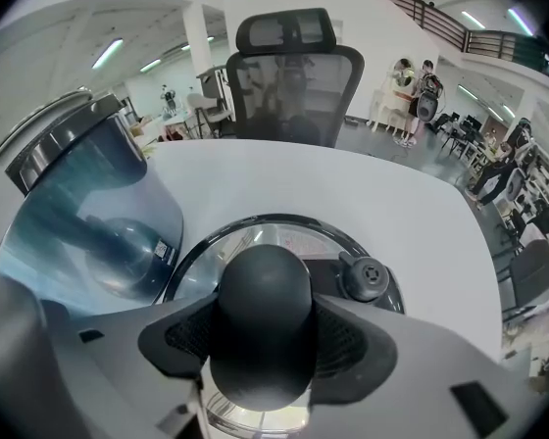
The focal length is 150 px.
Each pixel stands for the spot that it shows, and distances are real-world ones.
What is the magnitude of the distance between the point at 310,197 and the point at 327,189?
1.54 inches

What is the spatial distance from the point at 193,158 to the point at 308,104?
1.446 feet

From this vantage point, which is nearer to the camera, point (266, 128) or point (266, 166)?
point (266, 166)

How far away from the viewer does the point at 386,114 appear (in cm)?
214.4

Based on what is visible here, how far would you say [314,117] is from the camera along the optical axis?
0.483 meters

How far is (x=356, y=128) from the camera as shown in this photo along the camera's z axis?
235.1 centimetres

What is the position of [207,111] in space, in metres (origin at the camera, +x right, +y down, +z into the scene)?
(-0.935, -1.554, 1.728)

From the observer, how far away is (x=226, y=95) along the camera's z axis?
1.687 meters

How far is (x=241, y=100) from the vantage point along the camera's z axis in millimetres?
516

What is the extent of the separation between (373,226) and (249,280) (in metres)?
0.205

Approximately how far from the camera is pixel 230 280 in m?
0.094

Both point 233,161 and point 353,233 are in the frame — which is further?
point 233,161

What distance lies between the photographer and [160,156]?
1.261ft

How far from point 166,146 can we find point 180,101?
6308mm

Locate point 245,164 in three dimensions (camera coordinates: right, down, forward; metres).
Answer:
(-0.062, -0.120, 0.307)

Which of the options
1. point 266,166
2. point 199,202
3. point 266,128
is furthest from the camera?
point 266,128

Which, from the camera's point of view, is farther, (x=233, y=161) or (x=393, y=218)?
(x=233, y=161)

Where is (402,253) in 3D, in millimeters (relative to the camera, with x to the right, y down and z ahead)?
(189, 48, 179)

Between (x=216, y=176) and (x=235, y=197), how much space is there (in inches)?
3.26

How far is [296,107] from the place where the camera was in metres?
0.482

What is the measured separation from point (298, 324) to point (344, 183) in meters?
0.250

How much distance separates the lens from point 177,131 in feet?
6.755

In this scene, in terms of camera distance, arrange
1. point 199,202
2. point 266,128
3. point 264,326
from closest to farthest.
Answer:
point 264,326, point 199,202, point 266,128
